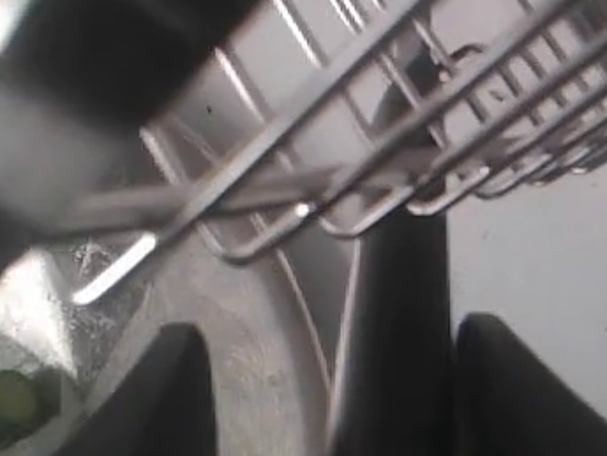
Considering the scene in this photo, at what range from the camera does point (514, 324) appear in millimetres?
238

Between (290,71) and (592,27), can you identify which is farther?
(290,71)

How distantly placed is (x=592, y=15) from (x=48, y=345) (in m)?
0.236

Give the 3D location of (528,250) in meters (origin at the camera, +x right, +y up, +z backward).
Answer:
(0.061, -0.006, -0.234)

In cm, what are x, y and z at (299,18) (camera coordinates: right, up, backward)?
(-0.1, 6.9, -28.2)

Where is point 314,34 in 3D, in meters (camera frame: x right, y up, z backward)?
(0.004, 0.063, -0.279)

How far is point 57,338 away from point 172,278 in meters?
0.065

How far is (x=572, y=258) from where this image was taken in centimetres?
22.7

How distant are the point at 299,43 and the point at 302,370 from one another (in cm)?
10.5

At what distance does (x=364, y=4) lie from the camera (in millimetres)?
269

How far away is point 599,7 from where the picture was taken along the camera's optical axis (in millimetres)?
218

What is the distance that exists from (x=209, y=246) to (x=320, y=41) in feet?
0.252

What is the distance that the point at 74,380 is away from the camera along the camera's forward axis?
1.105 feet

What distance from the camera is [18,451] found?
358 millimetres

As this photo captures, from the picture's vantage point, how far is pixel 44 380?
1.137ft

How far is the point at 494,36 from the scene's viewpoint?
0.241 m

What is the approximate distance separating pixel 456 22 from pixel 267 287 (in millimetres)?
103

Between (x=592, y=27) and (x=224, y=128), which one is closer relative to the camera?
(x=592, y=27)

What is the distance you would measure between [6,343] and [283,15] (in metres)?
0.180

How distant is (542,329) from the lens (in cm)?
23.3

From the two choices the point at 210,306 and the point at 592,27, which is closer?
the point at 592,27
